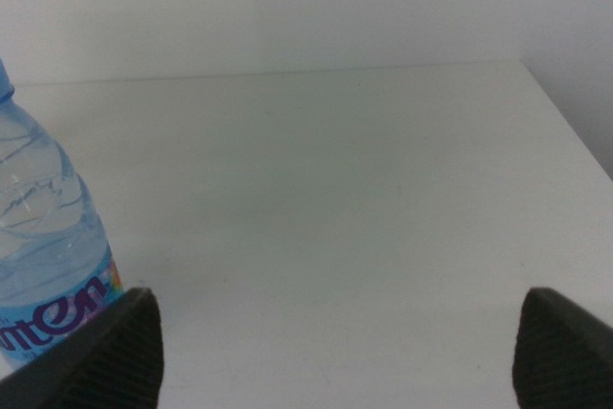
<question>what sideways move puts the gripper in line with the bottle at (27, 242) in mm? Format: JSON Count right as positive.</question>
<answer>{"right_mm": -126}</answer>
<question>Looking down the gripper's axis, how far ahead of the tips is the bottle at (27, 242) in mm? Format: JSON</question>
<answer>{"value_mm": 124}</answer>
